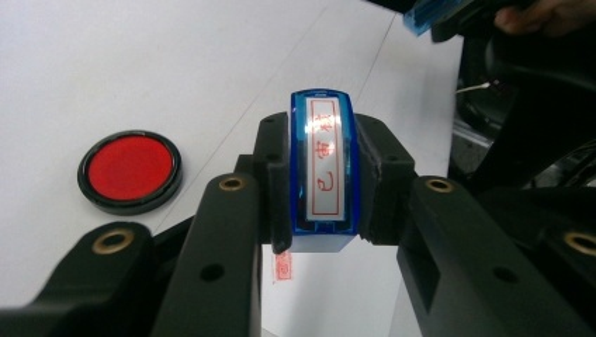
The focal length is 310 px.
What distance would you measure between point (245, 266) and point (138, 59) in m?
0.311

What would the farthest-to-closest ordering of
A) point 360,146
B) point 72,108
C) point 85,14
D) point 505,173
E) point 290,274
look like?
point 505,173
point 85,14
point 72,108
point 290,274
point 360,146

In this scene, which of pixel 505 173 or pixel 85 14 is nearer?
pixel 85 14

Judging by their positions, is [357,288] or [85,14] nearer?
[357,288]

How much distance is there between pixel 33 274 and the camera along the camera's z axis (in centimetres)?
18.0

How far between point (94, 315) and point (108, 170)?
0.652 ft

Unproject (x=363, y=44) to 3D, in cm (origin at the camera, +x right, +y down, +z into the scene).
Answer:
(8.6, -15.9, 39.0)

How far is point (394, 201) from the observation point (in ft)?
0.289

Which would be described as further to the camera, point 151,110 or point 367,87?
point 367,87

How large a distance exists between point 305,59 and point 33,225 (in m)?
0.289

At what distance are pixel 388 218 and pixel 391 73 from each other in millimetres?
316

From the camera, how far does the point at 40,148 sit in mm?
227

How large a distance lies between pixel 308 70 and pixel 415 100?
12.6cm

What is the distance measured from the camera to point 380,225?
9.2 centimetres

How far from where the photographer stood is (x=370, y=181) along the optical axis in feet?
0.296

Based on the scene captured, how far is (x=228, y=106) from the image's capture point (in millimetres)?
287

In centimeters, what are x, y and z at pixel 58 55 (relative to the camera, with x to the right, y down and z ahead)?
(-22.3, -10.6, 28.3)

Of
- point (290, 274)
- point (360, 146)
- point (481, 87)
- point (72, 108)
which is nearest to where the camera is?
point (360, 146)

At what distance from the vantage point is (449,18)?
0.245m

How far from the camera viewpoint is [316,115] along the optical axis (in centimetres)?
10.3

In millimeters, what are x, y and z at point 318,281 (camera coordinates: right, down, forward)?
(15, 78, 209)

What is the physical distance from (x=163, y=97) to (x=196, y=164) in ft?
0.268

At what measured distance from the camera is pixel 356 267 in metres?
0.220
